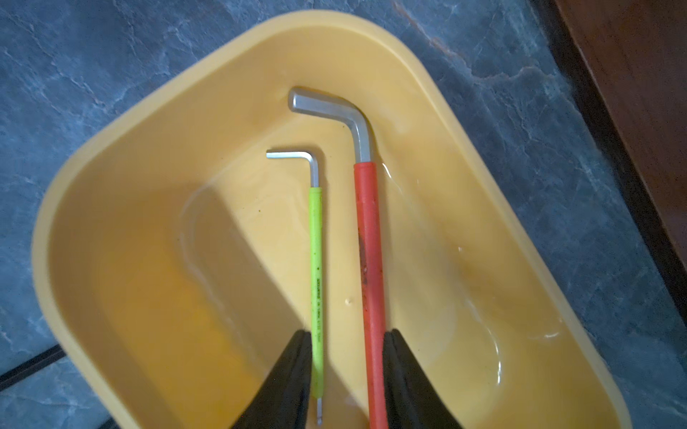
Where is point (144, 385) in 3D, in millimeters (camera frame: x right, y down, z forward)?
(-81, 66, 97)

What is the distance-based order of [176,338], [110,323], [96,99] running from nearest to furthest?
[110,323], [176,338], [96,99]

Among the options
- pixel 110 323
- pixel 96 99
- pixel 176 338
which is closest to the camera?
pixel 110 323

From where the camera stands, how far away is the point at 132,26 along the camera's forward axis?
0.144m

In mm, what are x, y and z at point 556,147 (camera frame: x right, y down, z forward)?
(144, -40, 162)

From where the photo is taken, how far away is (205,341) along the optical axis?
0.435 ft

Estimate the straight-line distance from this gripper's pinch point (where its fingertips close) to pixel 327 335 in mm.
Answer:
63

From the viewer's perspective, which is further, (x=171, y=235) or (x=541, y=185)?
(x=541, y=185)

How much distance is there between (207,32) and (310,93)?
82 millimetres

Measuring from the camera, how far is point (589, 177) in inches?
6.48

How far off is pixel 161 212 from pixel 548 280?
0.185 m

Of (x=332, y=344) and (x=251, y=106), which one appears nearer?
(x=251, y=106)

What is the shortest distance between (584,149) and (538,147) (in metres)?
0.034

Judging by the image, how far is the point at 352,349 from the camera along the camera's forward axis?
0.154 meters

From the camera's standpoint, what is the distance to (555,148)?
6.40 inches

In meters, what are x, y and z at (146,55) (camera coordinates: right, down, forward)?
(-0.120, -0.087, 0.145)

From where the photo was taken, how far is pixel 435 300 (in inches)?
6.13

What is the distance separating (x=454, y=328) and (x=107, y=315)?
182 millimetres

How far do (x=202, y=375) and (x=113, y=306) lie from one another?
0.169 feet

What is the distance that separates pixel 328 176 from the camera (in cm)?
15.1

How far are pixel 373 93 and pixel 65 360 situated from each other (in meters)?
0.233

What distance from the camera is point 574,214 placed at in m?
0.165

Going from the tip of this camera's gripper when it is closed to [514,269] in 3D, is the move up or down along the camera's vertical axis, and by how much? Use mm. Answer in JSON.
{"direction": "up", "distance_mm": 26}

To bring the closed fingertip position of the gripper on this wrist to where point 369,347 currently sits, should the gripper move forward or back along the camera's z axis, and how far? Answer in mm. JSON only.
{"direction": "forward", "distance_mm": 49}

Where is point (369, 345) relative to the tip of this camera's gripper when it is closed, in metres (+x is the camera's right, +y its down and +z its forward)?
(0.015, 0.025, 0.049)

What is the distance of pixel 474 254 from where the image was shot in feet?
0.425

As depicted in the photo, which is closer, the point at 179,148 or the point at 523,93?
the point at 179,148
